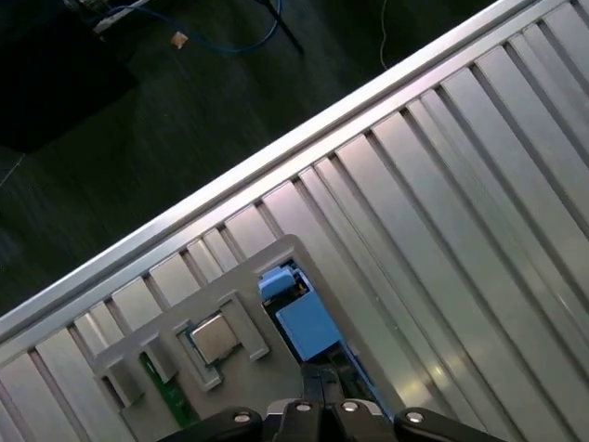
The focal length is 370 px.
The z-distance from the camera to the spot at pixel (463,381) is 13 in.
The picture puts the spot at pixel (171,404) at a depth of 11 in.
The spot at pixel (418,279) is at a depth of 13 in.
From the lens, the spot at pixel (339,373) is about 7 in away.
A straight line from the spot at pixel (339,373) to the spot at pixel (418,279) would be 7 in long.
In the real scene, the spot at pixel (463,381) and the spot at pixel (171,404) are separated by 10 in, point to point.
